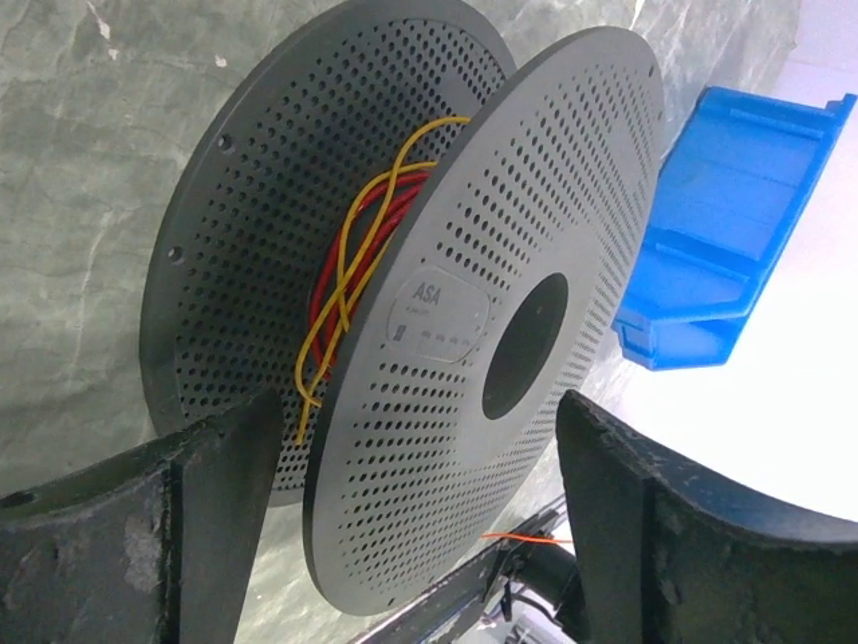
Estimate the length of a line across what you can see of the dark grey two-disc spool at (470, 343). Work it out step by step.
Physical size ≈ 17.3 cm
Edge pixels: (332, 603), (634, 35)
Size in the image = √((634 − 332)² + (603 − 35)²) = 643 px
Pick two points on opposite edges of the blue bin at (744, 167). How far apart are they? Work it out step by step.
Physical size ≈ 24.9 cm
Edge pixels: (644, 365), (776, 101)
Size in the image = √((776 − 644)² + (365 − 101)²) = 295 px
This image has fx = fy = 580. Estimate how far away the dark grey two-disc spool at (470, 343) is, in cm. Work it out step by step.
Distance = focal length × physical size ÷ size in the image = 580 × 17.3 ÷ 643 = 15.6 cm
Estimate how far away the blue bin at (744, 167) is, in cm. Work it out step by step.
Distance = focal length × physical size ÷ size in the image = 580 × 24.9 ÷ 295 = 49.0 cm
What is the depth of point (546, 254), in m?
0.17
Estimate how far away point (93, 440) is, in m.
0.15
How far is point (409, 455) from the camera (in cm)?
15.1
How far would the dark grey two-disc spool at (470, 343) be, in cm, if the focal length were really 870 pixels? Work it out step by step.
Distance = focal length × physical size ÷ size in the image = 870 × 17.3 ÷ 643 = 23.4 cm
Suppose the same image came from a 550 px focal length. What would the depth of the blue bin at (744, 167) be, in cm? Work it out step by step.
Distance = focal length × physical size ÷ size in the image = 550 × 24.9 ÷ 295 = 46.4 cm
